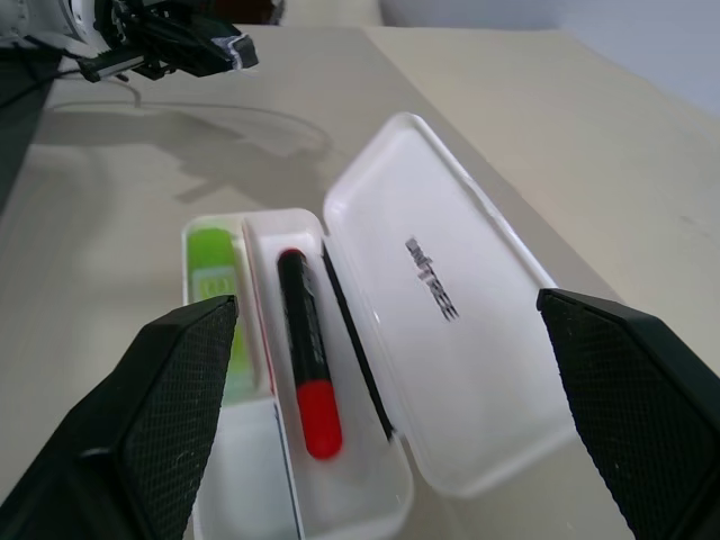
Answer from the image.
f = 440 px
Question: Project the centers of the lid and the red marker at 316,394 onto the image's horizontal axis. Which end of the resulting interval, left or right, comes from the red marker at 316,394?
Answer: left

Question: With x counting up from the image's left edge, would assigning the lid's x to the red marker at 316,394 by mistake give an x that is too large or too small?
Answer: too large

